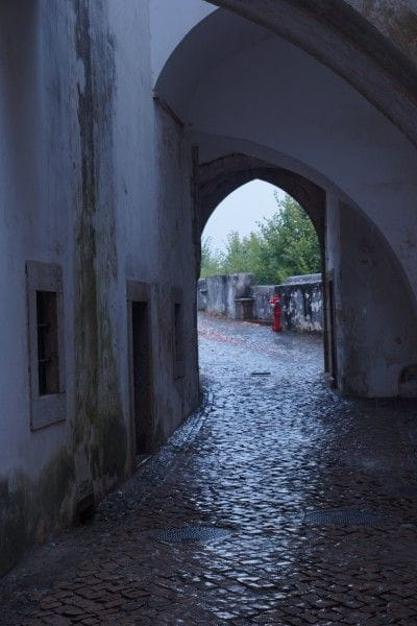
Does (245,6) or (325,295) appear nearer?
(245,6)

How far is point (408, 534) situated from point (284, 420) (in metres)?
6.28

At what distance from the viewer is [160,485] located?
898 centimetres

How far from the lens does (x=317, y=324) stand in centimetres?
2797

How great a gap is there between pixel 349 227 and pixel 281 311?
14.6 metres

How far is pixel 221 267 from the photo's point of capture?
5812 cm

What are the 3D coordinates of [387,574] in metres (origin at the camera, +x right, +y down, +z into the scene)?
(0.96, 1.40, 5.58)

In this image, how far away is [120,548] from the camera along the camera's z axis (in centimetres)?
652

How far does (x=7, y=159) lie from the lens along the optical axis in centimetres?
622

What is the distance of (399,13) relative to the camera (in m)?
5.27

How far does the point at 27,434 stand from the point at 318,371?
13.4 metres

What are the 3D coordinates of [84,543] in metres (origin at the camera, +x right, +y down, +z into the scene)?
(-0.80, 1.49, 6.74)

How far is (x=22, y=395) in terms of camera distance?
643 cm

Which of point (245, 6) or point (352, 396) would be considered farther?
point (352, 396)

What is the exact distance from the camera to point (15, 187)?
6.38 meters

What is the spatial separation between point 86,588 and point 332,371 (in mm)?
11759

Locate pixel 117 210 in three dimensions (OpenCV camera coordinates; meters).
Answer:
(-0.85, -0.95, 9.67)

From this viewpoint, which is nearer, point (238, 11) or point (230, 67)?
point (238, 11)

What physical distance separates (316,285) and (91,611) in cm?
2285

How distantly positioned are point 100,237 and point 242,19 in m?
4.14

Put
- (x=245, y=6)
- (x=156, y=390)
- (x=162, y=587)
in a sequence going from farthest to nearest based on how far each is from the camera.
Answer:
(x=156, y=390) > (x=245, y=6) > (x=162, y=587)

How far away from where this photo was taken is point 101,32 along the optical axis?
936cm

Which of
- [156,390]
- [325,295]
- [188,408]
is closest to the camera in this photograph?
[156,390]
